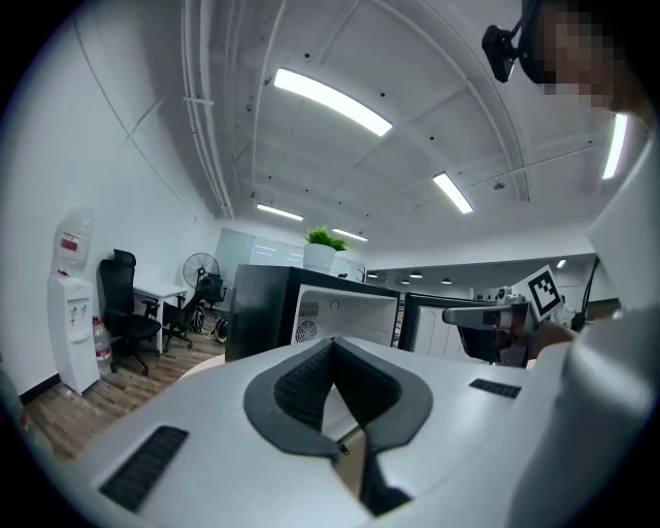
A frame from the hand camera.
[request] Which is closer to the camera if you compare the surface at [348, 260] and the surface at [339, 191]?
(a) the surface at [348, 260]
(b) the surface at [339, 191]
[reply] (b) the surface at [339, 191]
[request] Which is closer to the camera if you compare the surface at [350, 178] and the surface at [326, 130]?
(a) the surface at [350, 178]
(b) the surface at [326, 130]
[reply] (b) the surface at [326, 130]
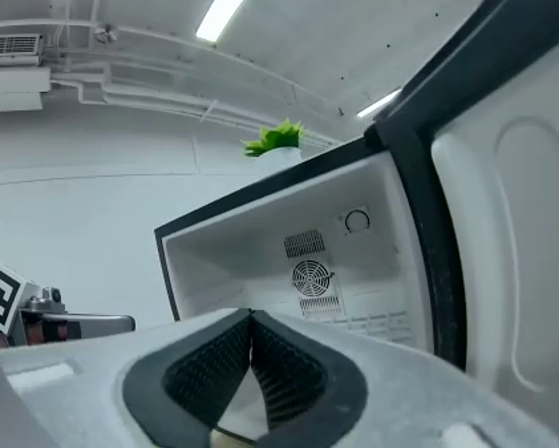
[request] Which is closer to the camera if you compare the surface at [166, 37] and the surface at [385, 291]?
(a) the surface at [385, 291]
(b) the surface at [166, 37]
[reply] (a) the surface at [385, 291]
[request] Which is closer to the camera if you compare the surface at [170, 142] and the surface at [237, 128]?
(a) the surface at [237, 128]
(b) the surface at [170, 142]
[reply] (b) the surface at [170, 142]
